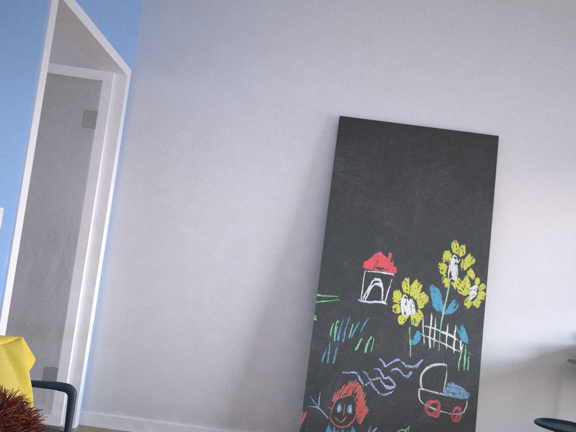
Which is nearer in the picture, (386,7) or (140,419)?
(140,419)

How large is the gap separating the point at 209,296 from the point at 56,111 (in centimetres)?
140

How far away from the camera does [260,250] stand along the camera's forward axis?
3345 mm

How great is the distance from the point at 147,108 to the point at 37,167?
73 cm

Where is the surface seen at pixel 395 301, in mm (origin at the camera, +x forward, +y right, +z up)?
(3150, 612, -487)

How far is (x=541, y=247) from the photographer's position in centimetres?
330

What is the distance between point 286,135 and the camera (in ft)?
11.2

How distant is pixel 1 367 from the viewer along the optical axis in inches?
44.6

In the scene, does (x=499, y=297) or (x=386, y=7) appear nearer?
(x=499, y=297)

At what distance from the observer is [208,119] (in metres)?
3.45

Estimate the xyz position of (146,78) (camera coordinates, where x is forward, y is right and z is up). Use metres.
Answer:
(3.49, -0.86, 0.83)

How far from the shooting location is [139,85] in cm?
349

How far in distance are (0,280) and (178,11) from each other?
2033 mm

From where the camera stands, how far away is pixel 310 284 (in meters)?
3.31

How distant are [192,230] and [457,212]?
157 centimetres

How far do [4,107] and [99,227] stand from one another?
4.01 ft

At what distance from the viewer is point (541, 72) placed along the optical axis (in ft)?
11.2

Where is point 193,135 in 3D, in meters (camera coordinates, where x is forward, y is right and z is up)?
(3.44, -0.57, 0.48)

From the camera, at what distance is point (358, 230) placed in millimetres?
3243

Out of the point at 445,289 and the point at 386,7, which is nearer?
the point at 445,289

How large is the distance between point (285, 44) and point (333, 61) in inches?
12.3
